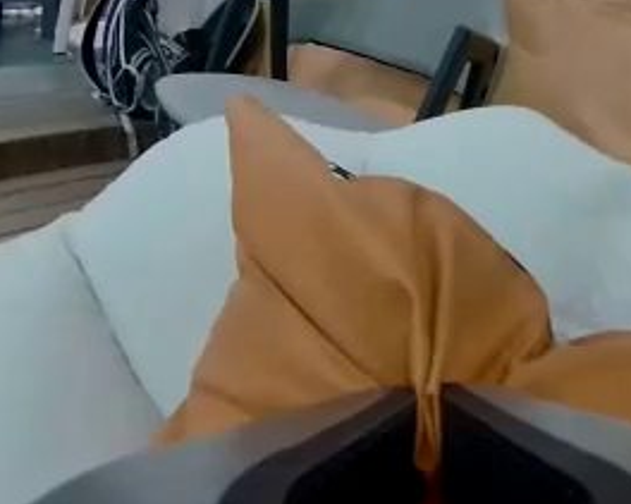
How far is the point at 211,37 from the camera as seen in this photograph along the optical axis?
1.087m

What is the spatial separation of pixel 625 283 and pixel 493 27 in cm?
46.4

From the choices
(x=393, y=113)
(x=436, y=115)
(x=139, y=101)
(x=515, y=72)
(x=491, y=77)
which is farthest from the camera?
(x=139, y=101)

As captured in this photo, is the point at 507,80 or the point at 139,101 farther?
the point at 139,101

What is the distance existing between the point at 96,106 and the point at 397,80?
0.901 metres

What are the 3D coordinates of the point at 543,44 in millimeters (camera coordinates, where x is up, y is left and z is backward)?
(392, -410, -509)

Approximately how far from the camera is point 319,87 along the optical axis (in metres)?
0.974

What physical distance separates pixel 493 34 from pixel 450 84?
22.4 cm

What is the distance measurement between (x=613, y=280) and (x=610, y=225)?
50mm

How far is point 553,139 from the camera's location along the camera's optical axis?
10.14 inches

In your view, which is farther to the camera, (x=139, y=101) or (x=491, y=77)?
(x=139, y=101)

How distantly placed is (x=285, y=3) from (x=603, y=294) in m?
0.742

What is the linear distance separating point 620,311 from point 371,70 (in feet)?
2.636

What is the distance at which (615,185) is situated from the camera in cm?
24.0

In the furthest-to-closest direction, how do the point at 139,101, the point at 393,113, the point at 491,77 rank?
the point at 139,101 → the point at 393,113 → the point at 491,77

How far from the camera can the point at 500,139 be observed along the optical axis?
0.876 feet

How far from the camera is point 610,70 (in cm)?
43.4

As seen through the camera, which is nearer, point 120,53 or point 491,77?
point 491,77

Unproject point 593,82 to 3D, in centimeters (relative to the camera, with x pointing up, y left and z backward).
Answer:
(30.1, -48.2, -46.4)

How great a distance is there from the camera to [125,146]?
98.6 cm

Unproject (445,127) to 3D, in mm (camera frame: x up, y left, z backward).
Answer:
(109, -110, -286)

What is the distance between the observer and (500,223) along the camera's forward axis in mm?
259

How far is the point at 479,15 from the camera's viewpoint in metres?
0.499
